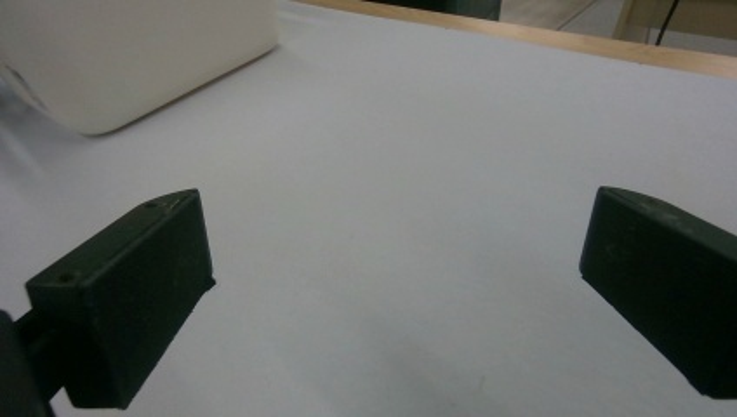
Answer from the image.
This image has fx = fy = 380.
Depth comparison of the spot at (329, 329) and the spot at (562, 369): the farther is the spot at (329, 329).
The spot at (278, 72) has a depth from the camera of 0.40 m.
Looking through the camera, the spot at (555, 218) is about 0.21 m away.
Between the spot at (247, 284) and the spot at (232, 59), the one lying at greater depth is the spot at (232, 59).
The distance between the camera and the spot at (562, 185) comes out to 0.23 m.
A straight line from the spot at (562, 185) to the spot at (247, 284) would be 0.20 m long.
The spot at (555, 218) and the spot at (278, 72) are 0.31 m apart.
